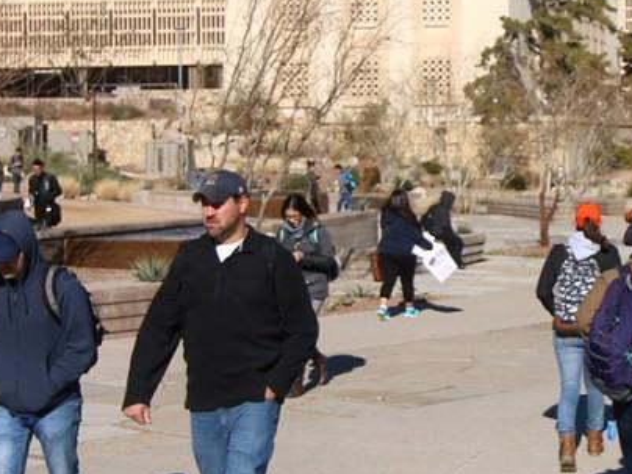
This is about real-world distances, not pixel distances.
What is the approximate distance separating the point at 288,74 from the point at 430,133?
36119 millimetres

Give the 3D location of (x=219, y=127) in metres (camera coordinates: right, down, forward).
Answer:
(-1.44, -1.64, 24.50)

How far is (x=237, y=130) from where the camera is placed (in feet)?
83.0

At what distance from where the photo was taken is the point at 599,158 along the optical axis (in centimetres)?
4575

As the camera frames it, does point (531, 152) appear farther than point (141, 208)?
Yes

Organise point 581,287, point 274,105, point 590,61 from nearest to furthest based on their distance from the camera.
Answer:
1. point 581,287
2. point 274,105
3. point 590,61

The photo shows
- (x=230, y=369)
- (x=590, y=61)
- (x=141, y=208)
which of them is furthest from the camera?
(x=590, y=61)

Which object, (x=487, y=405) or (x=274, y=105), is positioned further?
(x=274, y=105)

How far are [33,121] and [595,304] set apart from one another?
6062 centimetres

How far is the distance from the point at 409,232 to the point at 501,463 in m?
8.23

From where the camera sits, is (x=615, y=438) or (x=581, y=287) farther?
(x=615, y=438)

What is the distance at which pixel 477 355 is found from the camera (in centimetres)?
1535

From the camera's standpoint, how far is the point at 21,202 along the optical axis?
99.0 ft

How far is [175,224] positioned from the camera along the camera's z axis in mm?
29426

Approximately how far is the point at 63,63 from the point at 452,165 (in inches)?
829

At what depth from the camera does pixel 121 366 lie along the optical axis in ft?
45.4

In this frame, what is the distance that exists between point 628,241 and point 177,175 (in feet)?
141

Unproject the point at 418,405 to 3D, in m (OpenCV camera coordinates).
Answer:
(0.76, 1.26, 12.27)

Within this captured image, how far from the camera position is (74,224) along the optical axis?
32.3 m

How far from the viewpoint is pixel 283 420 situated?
1150 cm

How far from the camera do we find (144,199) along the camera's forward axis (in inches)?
1594

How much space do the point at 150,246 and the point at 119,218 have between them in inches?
468

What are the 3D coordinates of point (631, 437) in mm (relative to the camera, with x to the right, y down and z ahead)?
(1393, 886, 7307)
